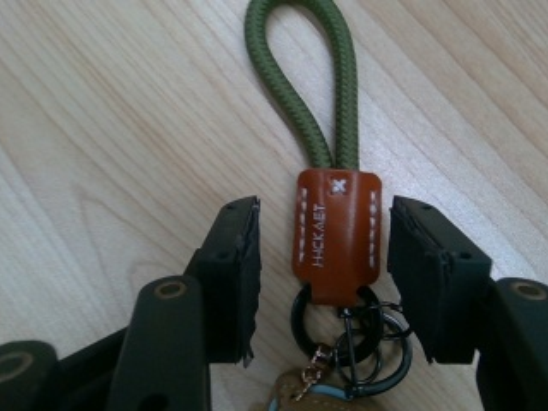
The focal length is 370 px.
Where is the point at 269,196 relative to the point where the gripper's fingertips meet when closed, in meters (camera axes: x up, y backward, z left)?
(0.009, -0.008, 0.016)

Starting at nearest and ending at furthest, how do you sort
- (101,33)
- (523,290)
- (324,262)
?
(523,290)
(324,262)
(101,33)

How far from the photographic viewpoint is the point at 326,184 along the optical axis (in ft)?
0.33

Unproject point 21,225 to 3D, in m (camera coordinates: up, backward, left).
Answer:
(-0.006, -0.127, 0.083)

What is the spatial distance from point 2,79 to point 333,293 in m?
0.13

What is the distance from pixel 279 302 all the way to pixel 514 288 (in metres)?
0.07

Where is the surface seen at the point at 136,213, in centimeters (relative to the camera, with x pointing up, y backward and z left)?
(-0.2, -12.3, 4.5)

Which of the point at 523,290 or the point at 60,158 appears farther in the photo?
the point at 60,158

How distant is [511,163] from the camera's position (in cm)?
11.4

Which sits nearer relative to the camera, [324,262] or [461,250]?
[461,250]

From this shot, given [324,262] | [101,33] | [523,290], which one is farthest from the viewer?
[101,33]

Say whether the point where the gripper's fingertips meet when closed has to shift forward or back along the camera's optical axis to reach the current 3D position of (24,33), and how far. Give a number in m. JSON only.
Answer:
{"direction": "forward", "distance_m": 0.018}

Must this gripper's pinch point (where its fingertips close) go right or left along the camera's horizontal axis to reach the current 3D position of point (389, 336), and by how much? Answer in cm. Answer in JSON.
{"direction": "right", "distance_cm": 2.0}

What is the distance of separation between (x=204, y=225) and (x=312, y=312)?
0.04 metres

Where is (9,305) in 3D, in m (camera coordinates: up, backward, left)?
(-0.033, -0.125, 0.086)

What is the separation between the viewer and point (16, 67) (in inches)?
5.11

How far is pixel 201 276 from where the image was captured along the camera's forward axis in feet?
0.24

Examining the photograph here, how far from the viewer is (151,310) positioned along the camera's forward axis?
0.06 m

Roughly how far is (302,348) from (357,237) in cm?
4.4

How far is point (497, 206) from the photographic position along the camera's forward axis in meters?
0.11

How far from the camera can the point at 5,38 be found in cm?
13.1

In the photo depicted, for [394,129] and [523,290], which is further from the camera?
[394,129]

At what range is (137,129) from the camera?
125 millimetres

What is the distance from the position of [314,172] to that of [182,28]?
67 millimetres

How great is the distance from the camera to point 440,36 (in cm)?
11.8

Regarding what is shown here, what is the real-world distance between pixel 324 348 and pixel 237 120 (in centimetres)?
7.6

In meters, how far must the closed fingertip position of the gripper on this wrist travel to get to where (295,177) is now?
0.02
